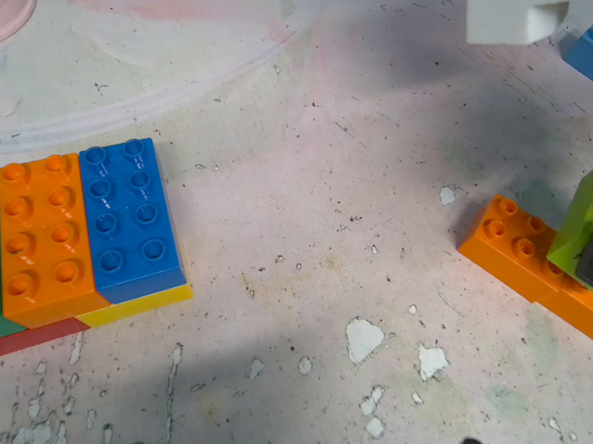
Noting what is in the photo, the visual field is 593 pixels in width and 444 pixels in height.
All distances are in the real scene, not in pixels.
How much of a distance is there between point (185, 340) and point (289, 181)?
97mm

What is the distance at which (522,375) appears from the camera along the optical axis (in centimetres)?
17.6

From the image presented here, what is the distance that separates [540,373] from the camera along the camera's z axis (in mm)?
177

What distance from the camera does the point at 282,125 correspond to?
0.230 m

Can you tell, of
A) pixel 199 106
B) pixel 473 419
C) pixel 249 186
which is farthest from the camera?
pixel 199 106

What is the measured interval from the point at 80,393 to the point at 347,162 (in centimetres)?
17.4

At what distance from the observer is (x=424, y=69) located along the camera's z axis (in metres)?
0.262

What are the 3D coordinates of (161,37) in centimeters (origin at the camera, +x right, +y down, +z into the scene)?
(-9.1, -11.5, 25.3)

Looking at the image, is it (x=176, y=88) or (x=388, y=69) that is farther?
(x=388, y=69)

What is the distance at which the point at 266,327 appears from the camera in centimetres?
17.7

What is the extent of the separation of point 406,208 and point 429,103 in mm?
81

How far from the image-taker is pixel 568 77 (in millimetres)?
272

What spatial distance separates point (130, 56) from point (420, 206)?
20.5 cm

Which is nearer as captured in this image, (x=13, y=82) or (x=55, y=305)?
(x=55, y=305)

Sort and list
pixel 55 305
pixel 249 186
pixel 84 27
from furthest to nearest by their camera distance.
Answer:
pixel 84 27 > pixel 249 186 > pixel 55 305

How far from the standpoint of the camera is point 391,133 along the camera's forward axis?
234 millimetres

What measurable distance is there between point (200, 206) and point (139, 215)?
5.0 centimetres

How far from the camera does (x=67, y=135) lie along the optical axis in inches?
8.45

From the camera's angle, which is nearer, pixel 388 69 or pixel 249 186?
pixel 249 186

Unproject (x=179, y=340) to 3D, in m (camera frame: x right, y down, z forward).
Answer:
(-0.055, 0.053, 0.171)

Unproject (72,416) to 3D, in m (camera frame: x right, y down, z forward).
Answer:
(-0.095, 0.078, 0.155)

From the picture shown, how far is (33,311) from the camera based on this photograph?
0.138 meters

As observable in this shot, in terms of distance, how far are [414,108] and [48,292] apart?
224 millimetres
